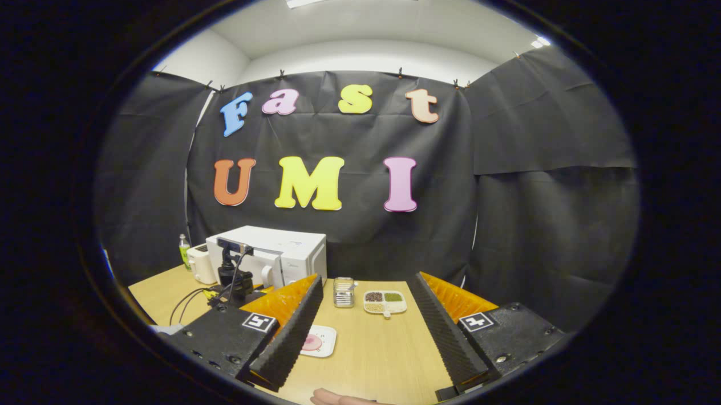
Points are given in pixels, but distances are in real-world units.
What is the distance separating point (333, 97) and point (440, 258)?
1.222 metres

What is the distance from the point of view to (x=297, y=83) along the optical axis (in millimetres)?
913

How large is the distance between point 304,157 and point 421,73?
1010mm

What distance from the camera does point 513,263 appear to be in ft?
1.819

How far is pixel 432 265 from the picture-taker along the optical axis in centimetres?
91.5

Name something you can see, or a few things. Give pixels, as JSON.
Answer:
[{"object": "table", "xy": [372, 356]}]

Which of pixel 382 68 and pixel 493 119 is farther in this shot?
pixel 382 68

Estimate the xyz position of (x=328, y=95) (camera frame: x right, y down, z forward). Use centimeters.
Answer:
(-19.2, -72.0, 90.9)

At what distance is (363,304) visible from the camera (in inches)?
23.69

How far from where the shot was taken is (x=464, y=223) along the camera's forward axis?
0.893 meters

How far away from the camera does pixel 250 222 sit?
3.025 ft

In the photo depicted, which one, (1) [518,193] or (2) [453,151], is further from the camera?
(2) [453,151]

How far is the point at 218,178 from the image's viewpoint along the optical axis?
870 millimetres

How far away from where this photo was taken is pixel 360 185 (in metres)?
0.925

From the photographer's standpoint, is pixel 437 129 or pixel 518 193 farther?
pixel 437 129

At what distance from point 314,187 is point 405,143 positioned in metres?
0.555

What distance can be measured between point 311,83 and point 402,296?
1414 mm

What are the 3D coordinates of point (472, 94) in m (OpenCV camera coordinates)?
(0.700, -0.778, 0.803)
